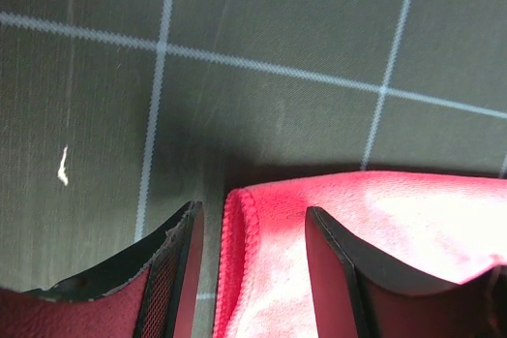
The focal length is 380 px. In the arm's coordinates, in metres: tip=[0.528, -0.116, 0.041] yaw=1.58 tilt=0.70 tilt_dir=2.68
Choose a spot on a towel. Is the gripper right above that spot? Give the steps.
Towel: at (453, 227)
Going straight down, the gripper lands at: (247, 204)
Offset right in the image ~ 0.121 m
Offset up in the image ~ -0.030 m
Image right, in the arm's axes = (cos(yaw), sin(yaw)) = (cos(1.58), sin(1.58)) = (-0.009, 1.000)
Image up, in the arm's axes = (-sin(yaw), cos(yaw)) = (-1.000, -0.009)
Move = offset right * image right + offset up * image up = 0.121 * (-0.009, 1.000) + (-0.030) * (-1.000, -0.009) = (0.029, 0.121) m
Target = tip + move = (0.528, -0.116) + (0.029, 0.121) = (0.557, 0.005) m
Distance to move = sqrt(0.029**2 + 0.121**2) = 0.124 m
Lined up (within 0.02 m)? 0.124 >= 0.02, so no
